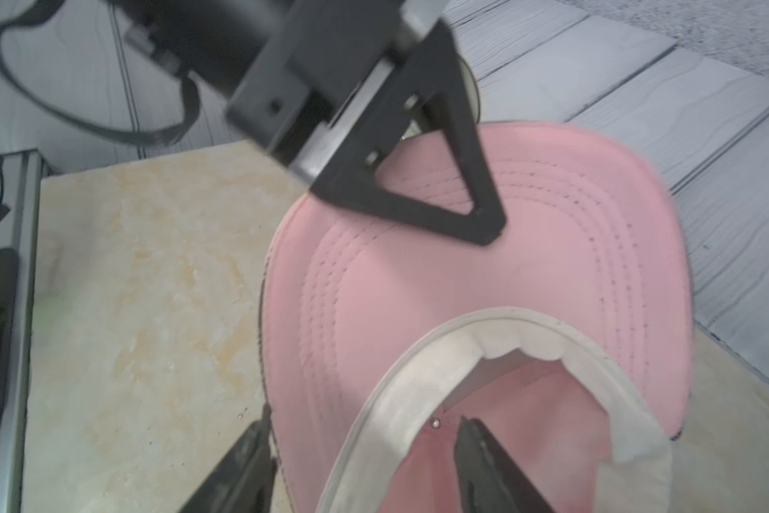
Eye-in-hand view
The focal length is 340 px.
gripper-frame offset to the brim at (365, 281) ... 0.2 cm left, 1.2 cm up and 4.7 cm forward.
